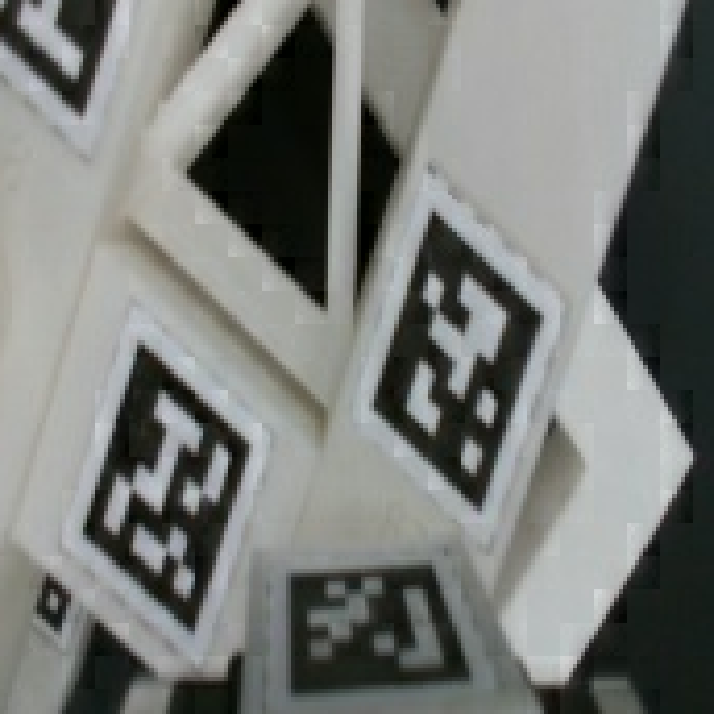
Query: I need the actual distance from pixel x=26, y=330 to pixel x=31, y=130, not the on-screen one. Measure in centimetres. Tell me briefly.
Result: Around 1.8 cm, point to point.
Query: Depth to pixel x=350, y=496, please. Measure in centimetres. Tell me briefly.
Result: 10.9 cm or so.
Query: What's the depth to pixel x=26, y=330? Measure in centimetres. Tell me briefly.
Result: Roughly 10.5 cm.
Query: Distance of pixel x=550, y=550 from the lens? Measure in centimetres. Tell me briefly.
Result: It's roughly 14.2 cm from the lens.
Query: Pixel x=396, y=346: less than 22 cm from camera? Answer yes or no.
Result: Yes.
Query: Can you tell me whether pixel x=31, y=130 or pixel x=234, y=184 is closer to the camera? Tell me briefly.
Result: Pixel x=31, y=130 is the nearer one.
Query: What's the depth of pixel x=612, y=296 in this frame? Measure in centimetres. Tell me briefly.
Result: Its depth is about 19.7 cm.
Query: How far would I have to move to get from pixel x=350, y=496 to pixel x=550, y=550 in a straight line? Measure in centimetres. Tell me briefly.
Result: I'd say 5.5 cm.
